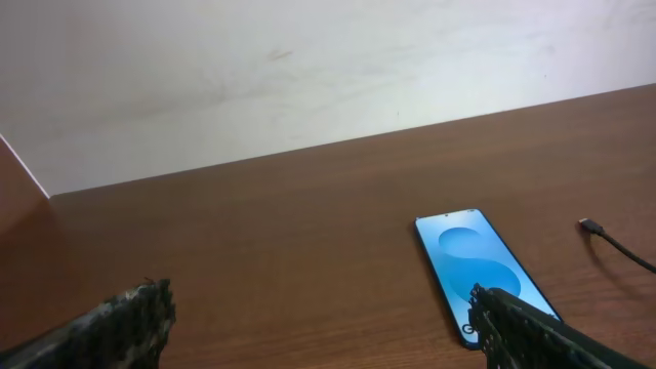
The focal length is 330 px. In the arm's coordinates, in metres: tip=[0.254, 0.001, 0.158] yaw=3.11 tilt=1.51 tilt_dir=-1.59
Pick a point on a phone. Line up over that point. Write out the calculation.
Phone: pixel (473, 257)
Going straight down, the gripper lands: below the picture
Error right in the picture ≈ 0.109 m
Error up in the picture ≈ 0.173 m
Picture right, in the arm's axes = (cos(yaw), sin(yaw)) = (cos(3.11), sin(3.11)) = (-1.000, 0.032)
Picture up, in the arm's axes = (-sin(yaw), cos(yaw)) = (-0.032, -1.000)
Move = error right * picture right + error up * picture up = 0.109 * (-1.000, 0.032) + 0.173 * (-0.032, -1.000) = (-0.115, -0.170) m
New position = tip + move = (0.254, 0.001) + (-0.115, -0.170) = (0.139, -0.169) m
Distance to move = sqrt((-0.115)^2 + (-0.170)^2) = 0.205 m
Lined up to begin with (within 0.02 m)? 0.205 >= 0.02, so no
